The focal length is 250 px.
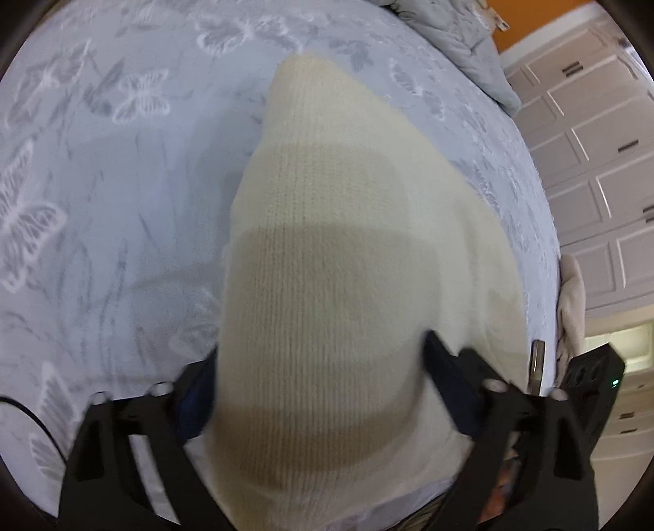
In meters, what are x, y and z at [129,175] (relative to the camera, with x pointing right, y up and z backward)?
(-0.129, 0.060, -0.119)

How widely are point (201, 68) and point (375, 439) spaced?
30.1 cm

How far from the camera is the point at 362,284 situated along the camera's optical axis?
0.310ft

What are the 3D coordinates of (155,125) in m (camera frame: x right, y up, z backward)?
(-0.126, 0.105, -0.132)

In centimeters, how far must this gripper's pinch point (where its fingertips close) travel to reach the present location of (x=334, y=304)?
4.8

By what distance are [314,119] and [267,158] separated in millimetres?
30

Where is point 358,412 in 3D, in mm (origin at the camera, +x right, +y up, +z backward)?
(12, -55, -83)

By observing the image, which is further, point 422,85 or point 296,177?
point 422,85

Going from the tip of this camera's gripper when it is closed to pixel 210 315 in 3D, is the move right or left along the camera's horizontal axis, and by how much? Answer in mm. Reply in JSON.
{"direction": "left", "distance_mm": 66}

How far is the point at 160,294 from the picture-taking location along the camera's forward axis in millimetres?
119

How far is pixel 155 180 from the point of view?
12.8 centimetres

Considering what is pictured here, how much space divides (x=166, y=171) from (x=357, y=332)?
15.1 cm

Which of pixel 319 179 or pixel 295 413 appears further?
pixel 319 179

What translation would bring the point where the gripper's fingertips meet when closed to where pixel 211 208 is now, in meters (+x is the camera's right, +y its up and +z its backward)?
(-0.072, 0.072, -0.013)

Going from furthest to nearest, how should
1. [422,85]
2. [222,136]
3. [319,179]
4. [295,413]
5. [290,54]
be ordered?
1. [422,85]
2. [290,54]
3. [222,136]
4. [319,179]
5. [295,413]

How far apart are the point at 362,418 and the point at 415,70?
54.9 cm

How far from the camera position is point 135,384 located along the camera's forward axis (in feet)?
0.326

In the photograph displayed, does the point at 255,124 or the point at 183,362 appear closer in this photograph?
the point at 183,362

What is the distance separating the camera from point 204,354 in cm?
12.4

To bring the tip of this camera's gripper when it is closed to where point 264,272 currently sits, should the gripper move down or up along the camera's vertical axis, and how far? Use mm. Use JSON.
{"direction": "up", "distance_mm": 33}

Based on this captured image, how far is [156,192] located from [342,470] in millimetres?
179

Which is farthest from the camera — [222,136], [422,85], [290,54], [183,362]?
[422,85]

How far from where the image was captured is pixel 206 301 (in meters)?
0.131

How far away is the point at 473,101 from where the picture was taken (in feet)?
1.660

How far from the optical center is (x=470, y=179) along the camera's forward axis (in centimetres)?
31.3

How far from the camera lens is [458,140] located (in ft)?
1.106

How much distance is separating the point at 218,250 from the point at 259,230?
67 millimetres
